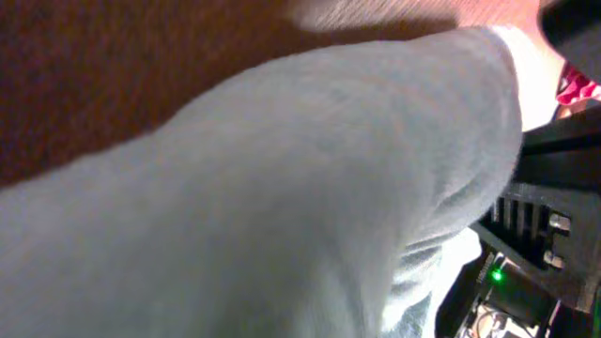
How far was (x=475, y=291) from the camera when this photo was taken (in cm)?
39.3

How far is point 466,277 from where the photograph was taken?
0.391 meters

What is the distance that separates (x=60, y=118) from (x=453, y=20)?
6.38 inches

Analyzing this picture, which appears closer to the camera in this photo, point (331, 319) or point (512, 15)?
point (331, 319)

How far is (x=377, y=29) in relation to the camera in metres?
0.110

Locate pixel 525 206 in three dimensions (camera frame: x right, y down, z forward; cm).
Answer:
(8.8, 1.4, 11.9)

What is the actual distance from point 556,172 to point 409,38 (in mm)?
74

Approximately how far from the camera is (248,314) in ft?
0.180

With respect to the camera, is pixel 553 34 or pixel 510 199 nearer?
pixel 553 34

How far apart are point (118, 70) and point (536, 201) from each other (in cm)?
13.9

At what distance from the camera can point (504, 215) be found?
13.2cm

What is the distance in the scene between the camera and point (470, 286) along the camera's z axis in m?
0.392

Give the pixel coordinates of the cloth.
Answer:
[263,188]

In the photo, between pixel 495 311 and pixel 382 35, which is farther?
pixel 495 311

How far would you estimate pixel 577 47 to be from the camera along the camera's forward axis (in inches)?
2.80

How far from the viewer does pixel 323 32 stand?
0.303 feet

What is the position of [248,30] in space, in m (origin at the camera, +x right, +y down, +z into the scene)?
(-0.013, -0.035, 0.076)

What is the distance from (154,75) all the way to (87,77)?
12 mm
